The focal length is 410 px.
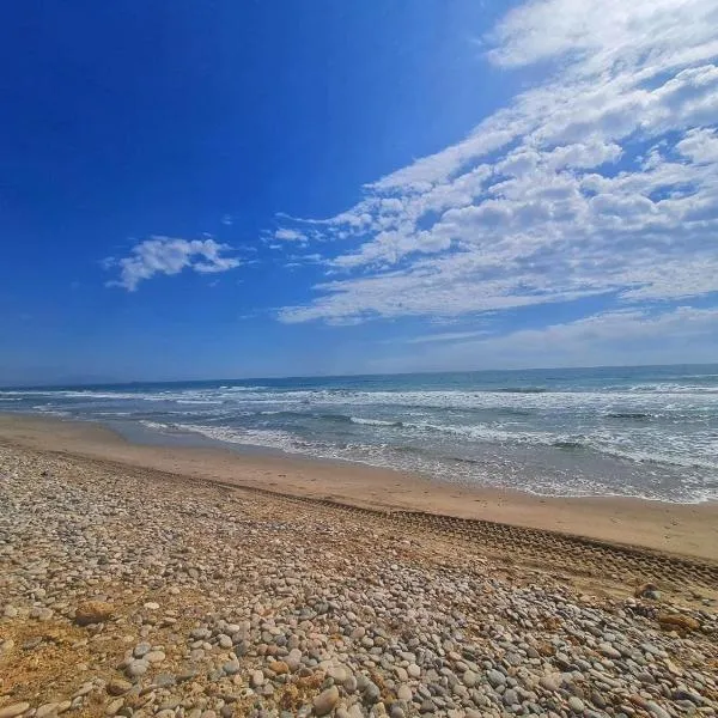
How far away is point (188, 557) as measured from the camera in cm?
527

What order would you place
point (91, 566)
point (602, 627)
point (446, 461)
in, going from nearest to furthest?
1. point (602, 627)
2. point (91, 566)
3. point (446, 461)

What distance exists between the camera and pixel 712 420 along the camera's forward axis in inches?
719

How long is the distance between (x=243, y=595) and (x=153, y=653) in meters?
1.12

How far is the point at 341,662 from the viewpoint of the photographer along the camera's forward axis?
337 cm

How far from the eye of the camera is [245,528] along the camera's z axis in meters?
6.70

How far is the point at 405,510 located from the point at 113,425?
21.9 m

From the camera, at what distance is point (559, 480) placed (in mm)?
10633

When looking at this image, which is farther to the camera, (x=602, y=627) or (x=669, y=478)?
(x=669, y=478)

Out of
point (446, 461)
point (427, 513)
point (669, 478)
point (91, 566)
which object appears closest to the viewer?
point (91, 566)

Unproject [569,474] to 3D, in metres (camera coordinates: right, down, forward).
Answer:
(5.63, 3.10, 11.12)

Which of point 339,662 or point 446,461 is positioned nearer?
point 339,662

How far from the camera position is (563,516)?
320 inches

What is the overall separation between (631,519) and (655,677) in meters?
5.34

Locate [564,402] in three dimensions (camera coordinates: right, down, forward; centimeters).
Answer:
(1470, 313, 2970)

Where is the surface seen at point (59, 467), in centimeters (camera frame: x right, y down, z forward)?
(-802, 290, 1109)

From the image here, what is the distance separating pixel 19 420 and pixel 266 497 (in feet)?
86.3

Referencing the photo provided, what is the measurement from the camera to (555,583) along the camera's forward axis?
519 centimetres

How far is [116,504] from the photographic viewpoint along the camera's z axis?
759 cm

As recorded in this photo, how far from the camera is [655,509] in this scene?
8.47 meters

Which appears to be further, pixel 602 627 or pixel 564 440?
pixel 564 440

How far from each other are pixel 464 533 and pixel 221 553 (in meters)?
3.96

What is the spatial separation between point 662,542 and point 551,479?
4.03 metres
